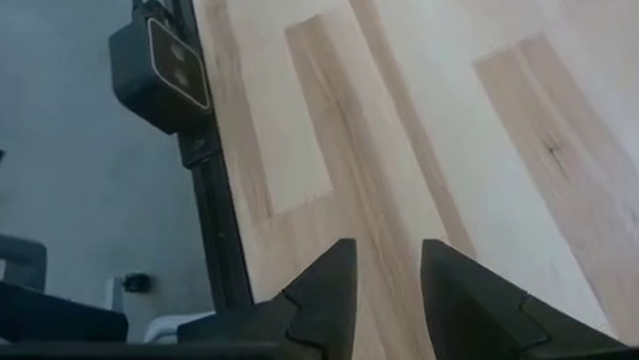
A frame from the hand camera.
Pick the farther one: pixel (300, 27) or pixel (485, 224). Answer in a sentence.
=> I'd go with pixel (300, 27).
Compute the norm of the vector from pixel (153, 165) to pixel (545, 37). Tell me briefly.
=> Straight line: 1325 millimeters.
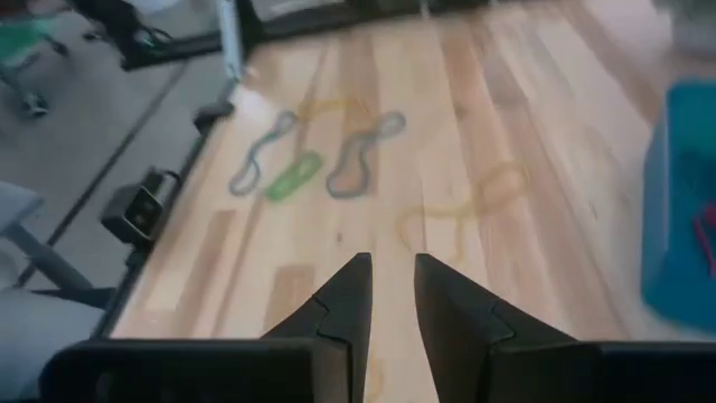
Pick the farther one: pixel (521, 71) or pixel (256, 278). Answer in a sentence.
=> I'd go with pixel (521, 71).
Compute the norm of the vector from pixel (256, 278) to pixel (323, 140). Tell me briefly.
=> Straight line: 188 millimeters.
